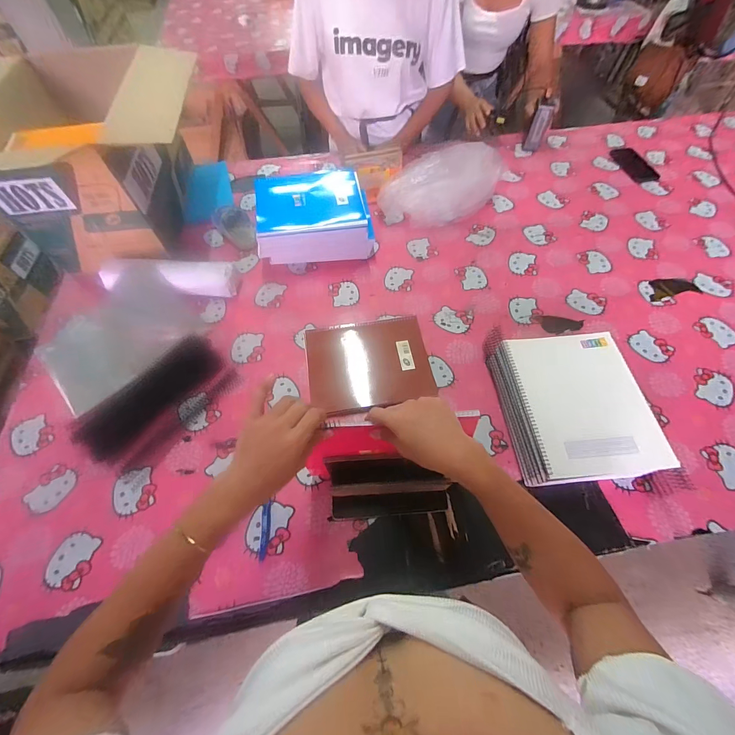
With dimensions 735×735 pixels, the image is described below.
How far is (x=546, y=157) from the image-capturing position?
43.09 inches

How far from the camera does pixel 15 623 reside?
1.701ft

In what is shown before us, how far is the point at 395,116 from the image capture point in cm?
106.4

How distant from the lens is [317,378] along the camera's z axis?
0.699m

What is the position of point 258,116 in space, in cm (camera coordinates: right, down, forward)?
(-66.1, -152.6, 203.6)

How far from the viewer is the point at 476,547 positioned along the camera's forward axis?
557 millimetres

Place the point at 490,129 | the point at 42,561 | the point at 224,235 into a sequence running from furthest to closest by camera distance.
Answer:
1. the point at 490,129
2. the point at 224,235
3. the point at 42,561

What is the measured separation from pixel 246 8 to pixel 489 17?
1.618 m

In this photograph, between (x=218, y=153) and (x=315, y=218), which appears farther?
(x=218, y=153)

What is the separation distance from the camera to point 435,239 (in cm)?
91.4

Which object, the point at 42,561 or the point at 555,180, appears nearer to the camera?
the point at 42,561

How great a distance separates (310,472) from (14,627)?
19.53 inches

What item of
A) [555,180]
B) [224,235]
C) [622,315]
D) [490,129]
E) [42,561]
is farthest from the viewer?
[490,129]

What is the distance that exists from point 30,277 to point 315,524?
91.92 inches

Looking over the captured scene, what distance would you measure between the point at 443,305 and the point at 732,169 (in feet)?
3.693

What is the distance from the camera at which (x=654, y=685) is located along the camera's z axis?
226 millimetres

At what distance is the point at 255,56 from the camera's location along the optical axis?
1.603 m

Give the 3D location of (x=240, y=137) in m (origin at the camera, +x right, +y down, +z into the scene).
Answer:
(-0.802, -1.456, 2.114)

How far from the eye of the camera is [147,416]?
669mm

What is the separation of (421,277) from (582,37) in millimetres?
2062

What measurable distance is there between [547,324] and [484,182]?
46.2 centimetres

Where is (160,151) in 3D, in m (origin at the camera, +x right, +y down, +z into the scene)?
(-0.533, -0.556, 0.861)

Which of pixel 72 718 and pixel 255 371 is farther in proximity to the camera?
pixel 255 371
